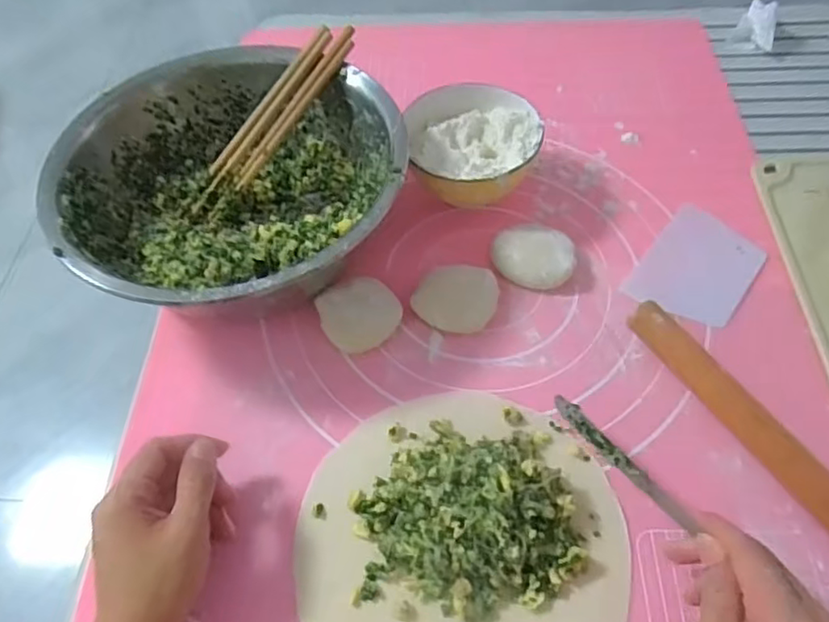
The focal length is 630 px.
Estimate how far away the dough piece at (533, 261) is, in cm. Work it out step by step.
Opposite edges: (490, 256), (576, 256)
True size ≈ 6.8 cm
Apparent size = 576 − 490 = 86 px
Depth = focal length × true size / apparent size = 630 × 6.8 / 86 = 49.8 cm
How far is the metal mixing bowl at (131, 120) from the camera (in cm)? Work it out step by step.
Opposite edges: (39, 174), (407, 174)
True size ≈ 29.3 cm
Apparent size = 407 − 39 = 368 px
Depth = focal length × true size / apparent size = 630 × 29.3 / 368 = 50.2 cm
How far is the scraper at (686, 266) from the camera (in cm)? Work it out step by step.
Opposite edges: (726, 225), (669, 313)
True size ≈ 8.3 cm
Apparent size = √((726 − 669)² + (313 − 225)²) = 105 px
Depth = focal length × true size / apparent size = 630 × 8.3 / 105 = 49.8 cm
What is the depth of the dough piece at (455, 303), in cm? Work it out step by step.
Opposite edges: (409, 299), (498, 299)
True size ≈ 6.8 cm
Apparent size = 498 − 409 = 89 px
Depth = focal length × true size / apparent size = 630 × 6.8 / 89 = 48.1 cm
